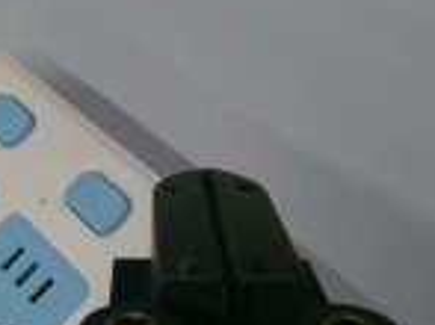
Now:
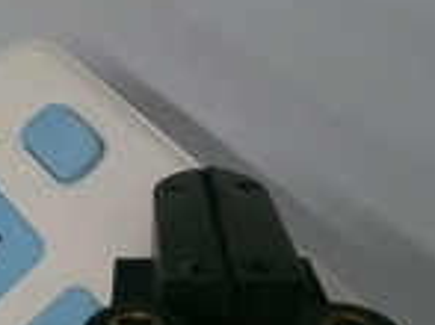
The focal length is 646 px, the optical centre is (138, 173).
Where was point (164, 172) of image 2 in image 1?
[74, 135]
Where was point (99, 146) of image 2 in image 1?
[31, 120]
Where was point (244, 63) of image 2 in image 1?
[150, 59]
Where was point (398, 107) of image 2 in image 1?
[257, 85]
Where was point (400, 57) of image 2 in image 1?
[261, 48]
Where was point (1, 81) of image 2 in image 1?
out of view
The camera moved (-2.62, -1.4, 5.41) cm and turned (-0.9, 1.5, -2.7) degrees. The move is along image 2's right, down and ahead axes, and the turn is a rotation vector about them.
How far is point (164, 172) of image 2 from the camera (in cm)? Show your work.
Same point in image 1: (74, 135)
Lens distortion: small
Corrected for the turn = (74, 135) rotated by (0.9, -1.5, 2.7) degrees = (59, 121)
Disparity in x = 59 − 164 = -105 px
Pixels from centre = 59 − 138 = -79 px
Depth = (focal length × move right − pixels from centre × move ahead) / disparity = (646 × (-2.62) − (-79) × 5.41) / (-105) = (-1692.52 − (-427.39)) / (-105) = -1265.13 / (-105) = 12.0 cm
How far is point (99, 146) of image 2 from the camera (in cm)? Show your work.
Same point in image 1: (31, 120)
Lens distortion: small
Corrected for the turn = (31, 120) rotated by (0.9, -1.5, 2.7) degrees = (16, 104)
Disparity in x = 16 − 99 = -83 px
Pixels from centre = 16 − 138 = -122 px
Depth = (focal length × move right − pixels from centre × move ahead) / disparity = (646 × (-2.62) − (-122) × 5.41) / (-83) = (-1692.52 − (-660.02)) / (-83) = -1032.5 / (-83) = 12.4 cm
